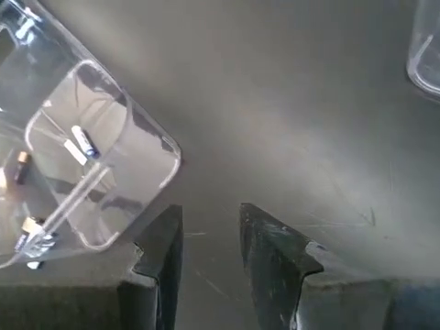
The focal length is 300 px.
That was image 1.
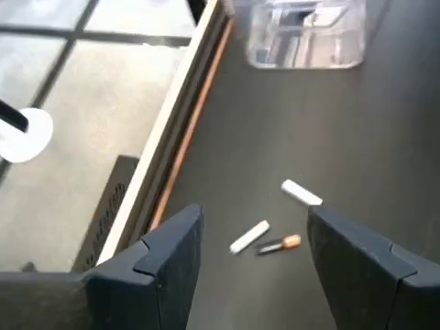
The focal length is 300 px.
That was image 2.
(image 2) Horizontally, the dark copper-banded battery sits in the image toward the right.
